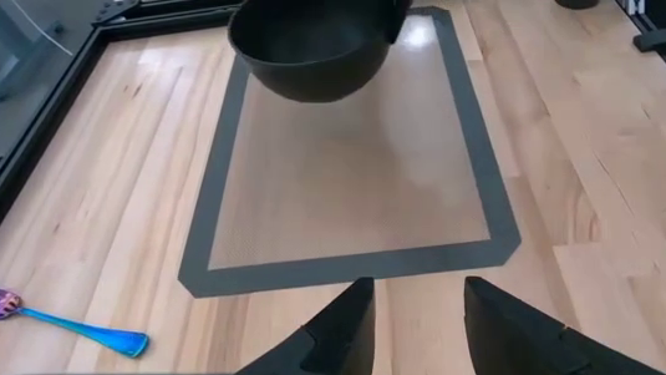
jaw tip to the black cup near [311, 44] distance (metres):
0.360
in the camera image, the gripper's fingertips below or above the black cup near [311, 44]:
below
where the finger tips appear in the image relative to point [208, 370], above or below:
above
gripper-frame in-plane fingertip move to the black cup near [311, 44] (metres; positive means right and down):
(-0.084, -0.091)
